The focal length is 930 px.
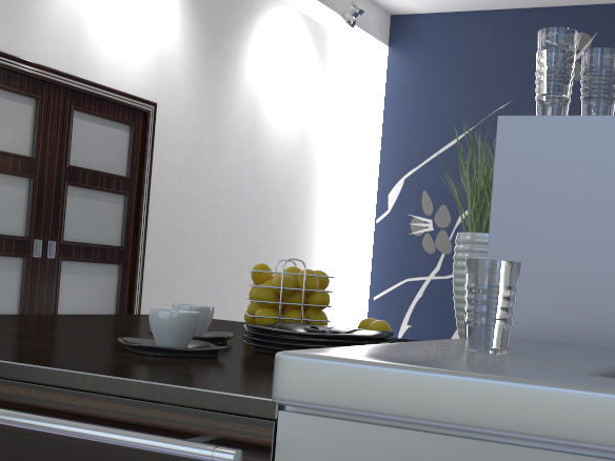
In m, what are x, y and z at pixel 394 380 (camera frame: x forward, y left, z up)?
(0.92, -0.09, -0.15)

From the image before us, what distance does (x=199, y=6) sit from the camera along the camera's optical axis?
6.70 meters

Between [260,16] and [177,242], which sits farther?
[260,16]

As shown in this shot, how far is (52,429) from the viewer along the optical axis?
109 cm

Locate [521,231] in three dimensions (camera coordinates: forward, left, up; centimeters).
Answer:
(161, -37, 0)

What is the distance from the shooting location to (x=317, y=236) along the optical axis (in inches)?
331

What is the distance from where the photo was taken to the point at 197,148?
6.75 m

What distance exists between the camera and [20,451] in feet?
3.85

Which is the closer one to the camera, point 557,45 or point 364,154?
point 557,45

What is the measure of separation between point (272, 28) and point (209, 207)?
1648 mm

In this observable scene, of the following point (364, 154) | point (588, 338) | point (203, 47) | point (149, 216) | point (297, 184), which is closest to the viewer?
point (588, 338)

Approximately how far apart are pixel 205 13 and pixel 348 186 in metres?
2.65

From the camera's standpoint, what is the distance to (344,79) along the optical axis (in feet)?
28.7

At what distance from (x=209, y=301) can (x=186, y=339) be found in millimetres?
5533

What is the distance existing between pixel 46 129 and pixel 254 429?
476 cm

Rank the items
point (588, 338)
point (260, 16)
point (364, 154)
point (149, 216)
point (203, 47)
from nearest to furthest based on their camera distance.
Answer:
point (588, 338) < point (149, 216) < point (203, 47) < point (260, 16) < point (364, 154)

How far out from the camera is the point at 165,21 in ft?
20.9

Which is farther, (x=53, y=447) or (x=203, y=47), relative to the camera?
(x=203, y=47)

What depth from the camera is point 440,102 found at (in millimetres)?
8538

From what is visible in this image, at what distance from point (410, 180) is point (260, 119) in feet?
5.87

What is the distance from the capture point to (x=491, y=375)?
0.88m

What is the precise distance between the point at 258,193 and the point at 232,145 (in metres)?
0.53

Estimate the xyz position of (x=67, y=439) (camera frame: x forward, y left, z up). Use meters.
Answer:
(1.14, 0.29, -0.25)
